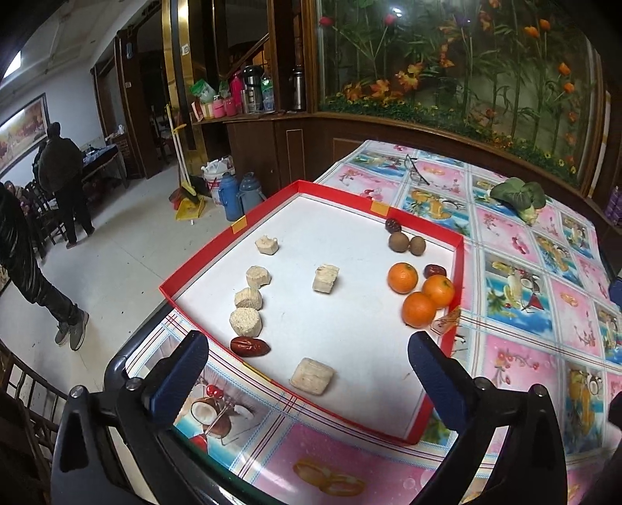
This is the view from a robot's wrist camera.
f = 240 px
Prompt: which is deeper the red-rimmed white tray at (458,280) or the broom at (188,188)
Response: broom

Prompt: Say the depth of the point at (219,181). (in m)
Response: 1.610

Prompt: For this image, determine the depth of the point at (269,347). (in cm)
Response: 18.3

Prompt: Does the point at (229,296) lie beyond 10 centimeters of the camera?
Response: Yep.

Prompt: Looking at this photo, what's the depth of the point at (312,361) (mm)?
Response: 161

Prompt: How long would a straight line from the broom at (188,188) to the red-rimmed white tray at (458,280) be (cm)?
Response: 200.8

